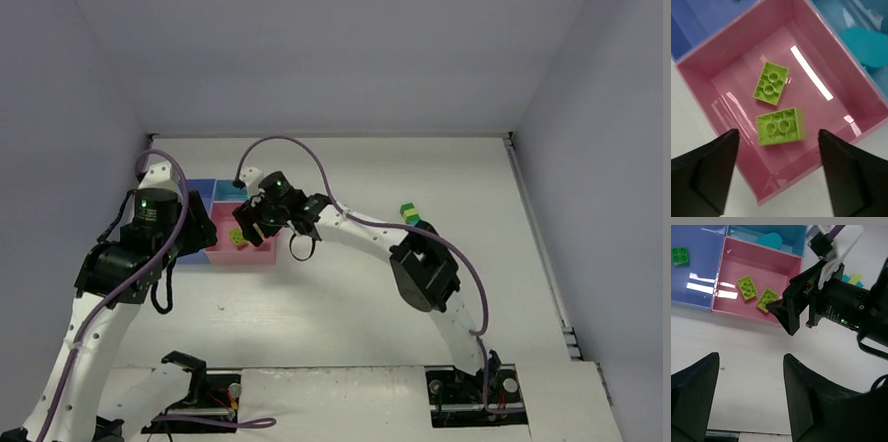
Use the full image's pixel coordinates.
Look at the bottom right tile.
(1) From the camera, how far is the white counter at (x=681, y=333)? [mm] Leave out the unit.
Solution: 388
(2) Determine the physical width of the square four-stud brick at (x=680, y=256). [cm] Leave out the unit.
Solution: 3.3
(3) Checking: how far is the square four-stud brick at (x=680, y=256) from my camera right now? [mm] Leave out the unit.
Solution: 375
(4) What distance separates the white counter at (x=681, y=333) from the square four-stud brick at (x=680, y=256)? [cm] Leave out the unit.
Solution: 16.7
